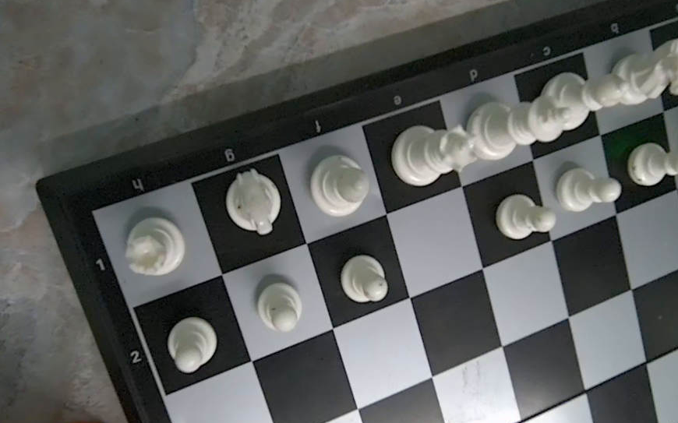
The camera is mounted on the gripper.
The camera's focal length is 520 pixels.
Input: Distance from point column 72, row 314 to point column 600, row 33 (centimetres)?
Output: 22.6
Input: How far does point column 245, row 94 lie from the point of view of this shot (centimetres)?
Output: 20.2
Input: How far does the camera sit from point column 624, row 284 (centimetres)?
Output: 22.0
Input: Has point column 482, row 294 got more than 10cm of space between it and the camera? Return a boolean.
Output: True
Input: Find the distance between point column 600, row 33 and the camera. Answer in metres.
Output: 0.212
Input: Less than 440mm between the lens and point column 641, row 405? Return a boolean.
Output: True
